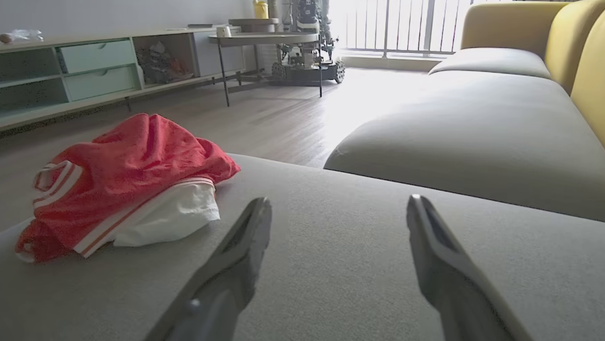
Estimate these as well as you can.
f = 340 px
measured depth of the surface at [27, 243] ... 0.353 metres
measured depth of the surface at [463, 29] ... 2.379 metres
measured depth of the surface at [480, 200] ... 0.417 metres
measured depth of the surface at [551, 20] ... 1.963 metres
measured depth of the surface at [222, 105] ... 2.493 metres
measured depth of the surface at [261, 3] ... 2.977 metres
